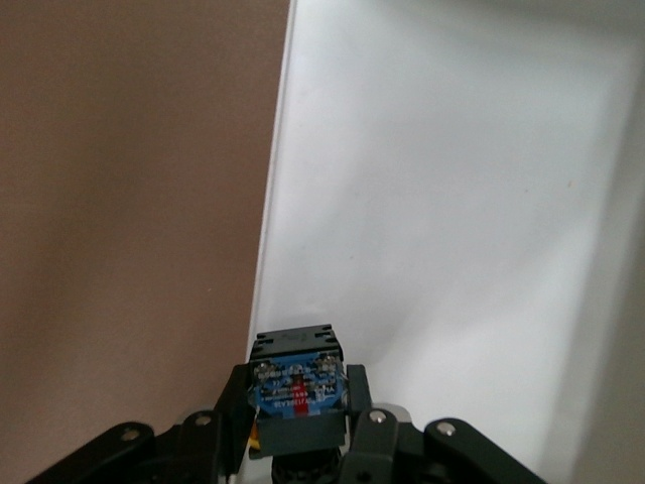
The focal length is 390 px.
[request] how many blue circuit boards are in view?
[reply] there's one blue circuit board.
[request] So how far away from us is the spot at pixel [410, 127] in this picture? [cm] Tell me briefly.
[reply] The depth is 16.9 centimeters.
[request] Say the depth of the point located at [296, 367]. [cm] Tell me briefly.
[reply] About 13.9 centimeters.
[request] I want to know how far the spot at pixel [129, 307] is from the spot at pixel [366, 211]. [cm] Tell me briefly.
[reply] About 16.9 centimeters, straight-line.
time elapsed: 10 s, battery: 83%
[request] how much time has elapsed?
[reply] 10 s
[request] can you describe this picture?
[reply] a black robot gripper with an exposed blue circuit board sits at the bottom of the view, with a plain brown area on the left and a smooth white area on the right.
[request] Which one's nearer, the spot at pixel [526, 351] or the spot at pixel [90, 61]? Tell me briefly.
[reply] the spot at pixel [526, 351]
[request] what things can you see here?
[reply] there's a black gripper with a blue circuit board, a white surface and a brown surface.
